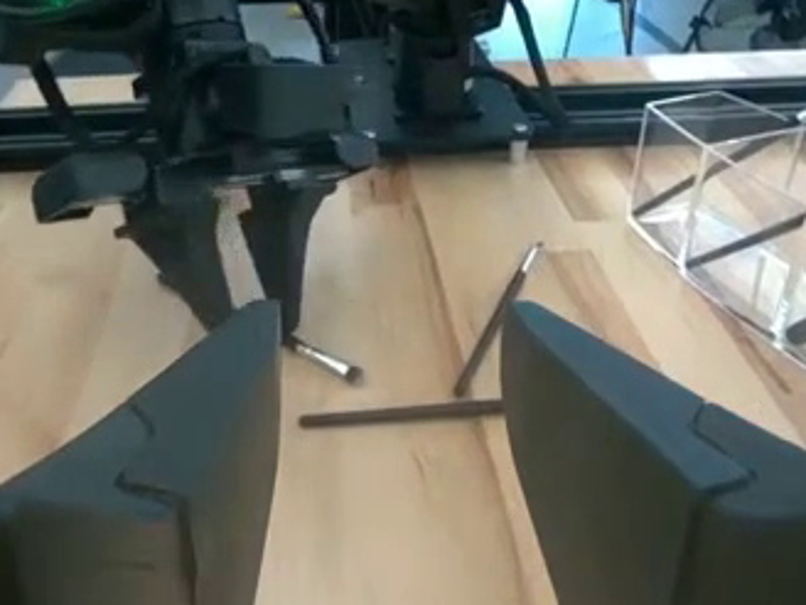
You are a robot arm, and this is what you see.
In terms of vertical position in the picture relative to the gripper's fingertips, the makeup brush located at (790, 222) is further up.
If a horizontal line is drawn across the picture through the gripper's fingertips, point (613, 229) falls above it.
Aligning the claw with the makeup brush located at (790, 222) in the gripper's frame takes 8.2 inches to the right and 3.4 inches down.
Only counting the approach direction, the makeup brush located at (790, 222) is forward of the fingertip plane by 9.8 inches.
